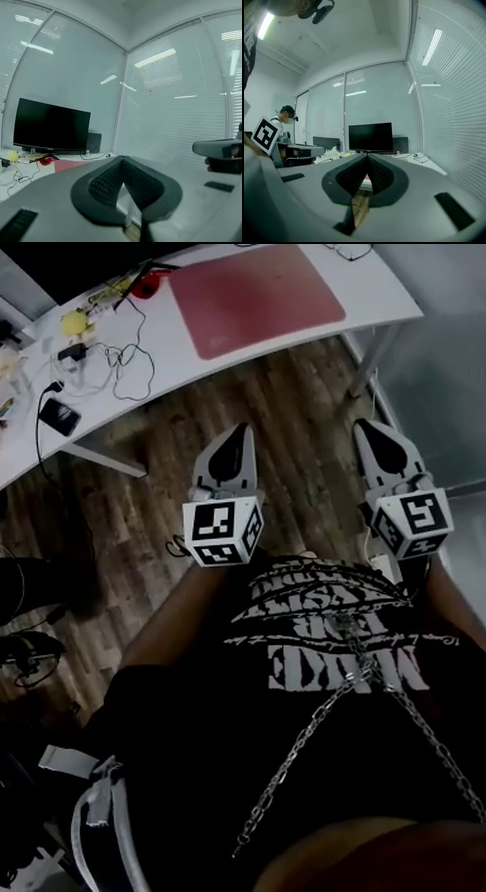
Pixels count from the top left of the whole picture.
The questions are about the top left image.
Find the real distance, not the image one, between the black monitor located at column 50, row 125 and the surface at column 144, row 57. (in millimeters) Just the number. 1321
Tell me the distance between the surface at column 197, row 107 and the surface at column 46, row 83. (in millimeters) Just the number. 1354
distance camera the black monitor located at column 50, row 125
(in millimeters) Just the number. 639
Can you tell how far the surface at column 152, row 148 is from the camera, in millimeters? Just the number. 852
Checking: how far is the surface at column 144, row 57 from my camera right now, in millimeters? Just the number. 1046
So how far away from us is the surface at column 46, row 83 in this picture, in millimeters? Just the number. 704
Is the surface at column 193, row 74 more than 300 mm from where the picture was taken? yes
